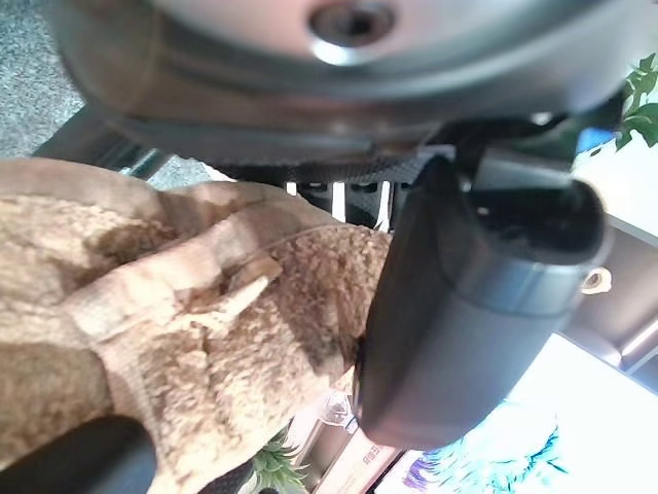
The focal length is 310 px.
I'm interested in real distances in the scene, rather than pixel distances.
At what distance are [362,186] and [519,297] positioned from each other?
61 millimetres

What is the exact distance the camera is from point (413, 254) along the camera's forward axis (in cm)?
7.0

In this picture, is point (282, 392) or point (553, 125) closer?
point (553, 125)

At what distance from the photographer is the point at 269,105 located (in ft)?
0.176

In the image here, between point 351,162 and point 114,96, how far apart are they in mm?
44

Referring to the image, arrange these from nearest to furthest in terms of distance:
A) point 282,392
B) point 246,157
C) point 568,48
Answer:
point 568,48 → point 246,157 → point 282,392

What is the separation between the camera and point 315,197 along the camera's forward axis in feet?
0.370

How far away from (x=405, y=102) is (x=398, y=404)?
0.241 ft

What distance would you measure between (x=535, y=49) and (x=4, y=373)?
13.3cm

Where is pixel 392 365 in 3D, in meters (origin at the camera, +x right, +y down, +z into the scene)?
(0.013, 0.028, 0.083)

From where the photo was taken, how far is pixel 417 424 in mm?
88

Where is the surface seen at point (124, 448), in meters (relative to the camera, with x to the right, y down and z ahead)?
(-0.059, 0.051, 0.084)

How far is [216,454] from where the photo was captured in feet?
0.286

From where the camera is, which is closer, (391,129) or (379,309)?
(391,129)

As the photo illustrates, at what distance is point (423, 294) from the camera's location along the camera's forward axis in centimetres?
6.9

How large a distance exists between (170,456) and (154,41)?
9.7cm

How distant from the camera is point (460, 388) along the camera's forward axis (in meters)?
0.077

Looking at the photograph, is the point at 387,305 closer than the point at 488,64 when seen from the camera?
No

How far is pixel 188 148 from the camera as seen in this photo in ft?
0.208

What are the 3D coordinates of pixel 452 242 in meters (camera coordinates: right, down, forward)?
(0.021, -0.003, 0.059)

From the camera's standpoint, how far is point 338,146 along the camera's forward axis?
0.201 ft

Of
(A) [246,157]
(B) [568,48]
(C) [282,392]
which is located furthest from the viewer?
(C) [282,392]

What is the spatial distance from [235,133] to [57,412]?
8.7 cm
